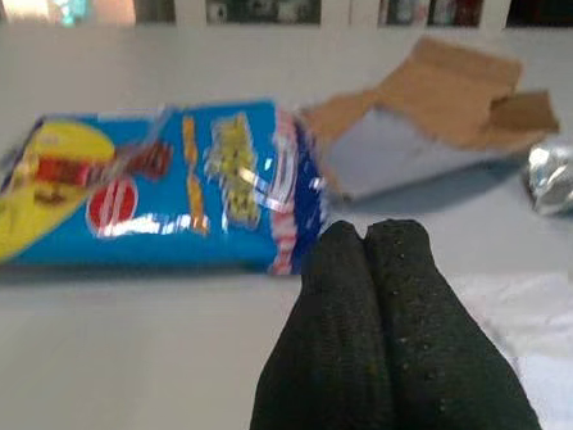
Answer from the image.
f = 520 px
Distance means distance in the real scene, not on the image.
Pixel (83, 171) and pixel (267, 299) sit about 10 cm from each other.
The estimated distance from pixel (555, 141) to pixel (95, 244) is 29 cm.
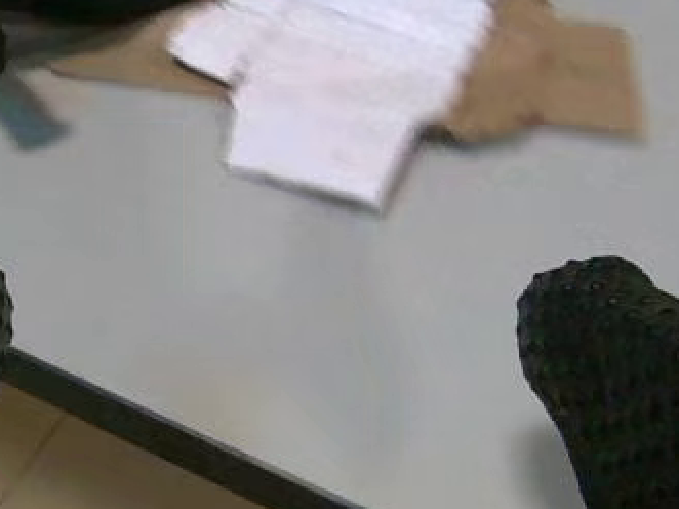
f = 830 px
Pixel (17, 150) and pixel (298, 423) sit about 10 cm from each other.
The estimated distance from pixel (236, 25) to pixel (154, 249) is 9 cm.
